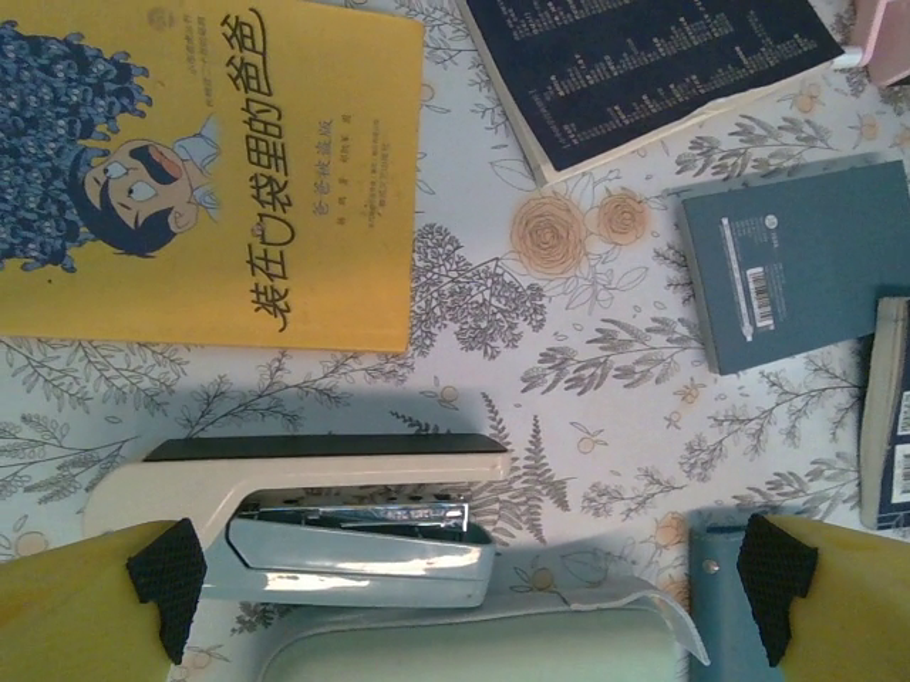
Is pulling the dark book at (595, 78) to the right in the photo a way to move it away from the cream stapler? Yes
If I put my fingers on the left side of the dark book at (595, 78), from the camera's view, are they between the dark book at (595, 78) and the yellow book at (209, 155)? Yes
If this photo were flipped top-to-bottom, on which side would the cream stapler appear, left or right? Left
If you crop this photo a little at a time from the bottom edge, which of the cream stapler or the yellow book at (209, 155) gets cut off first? The cream stapler
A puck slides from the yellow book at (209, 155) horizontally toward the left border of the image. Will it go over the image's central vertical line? No
